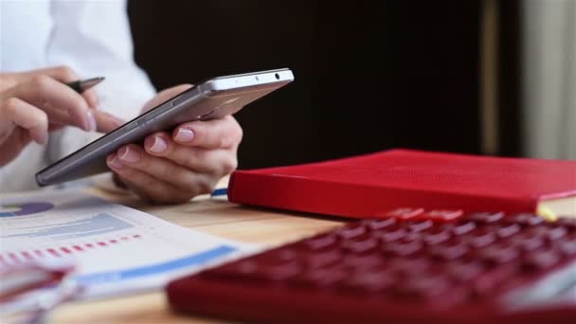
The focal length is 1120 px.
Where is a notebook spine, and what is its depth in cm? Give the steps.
Position in the image: (356, 196)
Endpoints: (228, 190), (535, 207)
Size in pixels = √((535 - 228)² + (207 - 190)²) = 307 px
Real size ≈ 15.8 cm
Distance from the camera = focal length · real size / size in pixels = 1120 · 15.8 / 307 = 57.6 cm
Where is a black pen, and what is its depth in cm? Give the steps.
Position in the image: (84, 83)
Endpoints: (69, 86), (103, 79)
Size in pixels = √((103 - 69)² + (86 - 79)²) = 35 px
Real size ≈ 2.2 cm
Distance from the camera = focal length · real size / size in pixels = 1120 · 2.2 / 35 = 70.4 cm
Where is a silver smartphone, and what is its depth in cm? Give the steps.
Position in the image: (167, 119)
Endpoints: (36, 180), (286, 68)
Size in pixels = √((286 - 36)² + (180 - 68)²) = 274 px
Real size ≈ 14.5 cm
Distance from the camera = focal length · real size / size in pixels = 1120 · 14.5 / 274 = 59.3 cm
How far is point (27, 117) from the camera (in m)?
0.671
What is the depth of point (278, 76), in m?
0.589
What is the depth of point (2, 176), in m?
0.924
